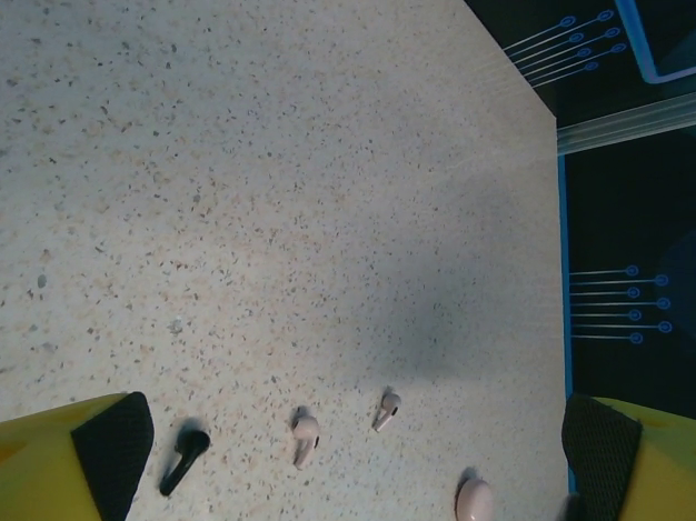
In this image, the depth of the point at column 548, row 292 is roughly 0.655 m.
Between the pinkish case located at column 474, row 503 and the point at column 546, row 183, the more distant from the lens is the point at column 546, row 183.
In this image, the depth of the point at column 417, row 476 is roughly 0.368 m.
